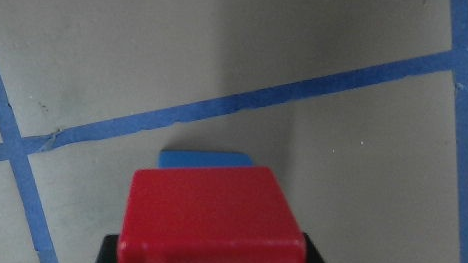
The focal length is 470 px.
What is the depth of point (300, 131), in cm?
24.6
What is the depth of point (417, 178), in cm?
25.5
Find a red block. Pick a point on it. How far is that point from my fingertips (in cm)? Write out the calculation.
Where the fingertips would meet: at (204, 258), depth ≈ 16.0 cm
Red block: at (211, 258), depth ≈ 12.2 cm
Forward = object depth − fingertip depth = 12.2 − 16.0 = -3.8 cm
Right of the fingertips ≈ -0.1 cm
Down from the fingertips ≈ -1.4 cm
Distance = √(forward² + right² + down²) = √((-3.8)² + (-0.1)² + (-1.4)²) = 4.1 cm
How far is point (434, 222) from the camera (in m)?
0.263
